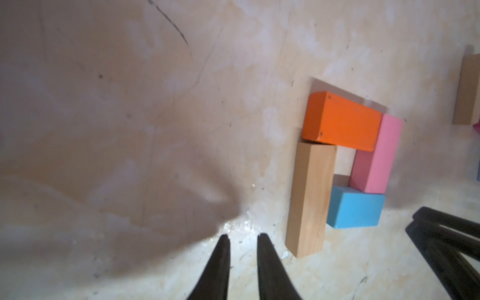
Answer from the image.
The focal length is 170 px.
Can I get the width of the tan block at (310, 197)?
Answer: 0.029m.
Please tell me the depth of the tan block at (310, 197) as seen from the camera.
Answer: 0.114m.
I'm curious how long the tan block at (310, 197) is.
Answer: 0.075m.
